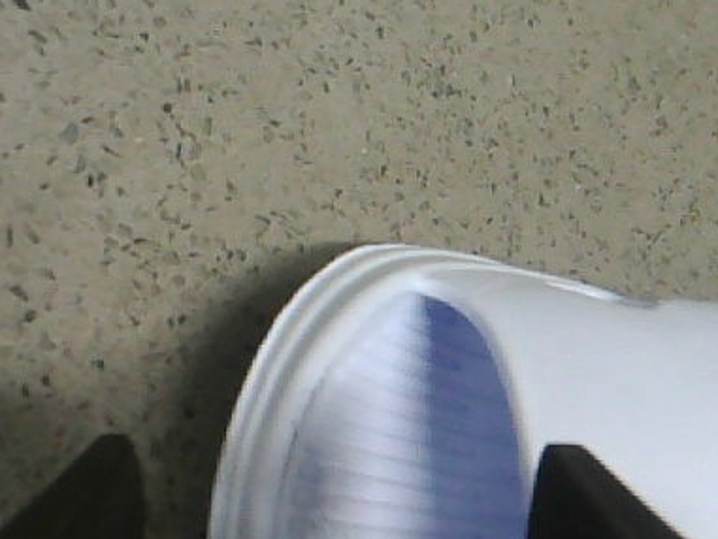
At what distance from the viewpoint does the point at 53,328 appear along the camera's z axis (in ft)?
0.52

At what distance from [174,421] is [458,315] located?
54 mm

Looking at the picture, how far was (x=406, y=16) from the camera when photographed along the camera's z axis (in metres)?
0.23

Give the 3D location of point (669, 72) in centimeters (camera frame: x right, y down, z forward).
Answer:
(9.9, -6.3, 29.6)

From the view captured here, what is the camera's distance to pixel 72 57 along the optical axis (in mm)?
171

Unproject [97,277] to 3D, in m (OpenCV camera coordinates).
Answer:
(-0.046, 0.001, 0.164)

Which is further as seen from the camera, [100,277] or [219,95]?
[219,95]

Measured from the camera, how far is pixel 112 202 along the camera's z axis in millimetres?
169

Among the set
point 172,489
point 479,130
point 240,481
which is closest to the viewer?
point 240,481

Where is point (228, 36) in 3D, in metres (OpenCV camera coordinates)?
(-0.027, -0.049, 0.194)

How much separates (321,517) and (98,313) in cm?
5.3

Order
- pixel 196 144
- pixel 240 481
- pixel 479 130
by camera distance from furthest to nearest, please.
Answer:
1. pixel 479 130
2. pixel 196 144
3. pixel 240 481

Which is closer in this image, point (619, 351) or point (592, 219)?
point (619, 351)

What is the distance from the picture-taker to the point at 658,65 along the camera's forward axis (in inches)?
11.52

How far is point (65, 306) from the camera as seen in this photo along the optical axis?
0.522 feet

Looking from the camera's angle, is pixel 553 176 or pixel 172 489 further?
pixel 553 176

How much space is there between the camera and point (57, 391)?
0.15m

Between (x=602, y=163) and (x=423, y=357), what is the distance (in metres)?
0.12

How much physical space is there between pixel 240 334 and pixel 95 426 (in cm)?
3.3

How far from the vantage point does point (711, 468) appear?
0.17 metres

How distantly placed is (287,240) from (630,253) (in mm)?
114

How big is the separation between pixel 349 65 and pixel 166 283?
7.3 cm

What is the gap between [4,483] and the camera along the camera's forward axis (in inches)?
5.78
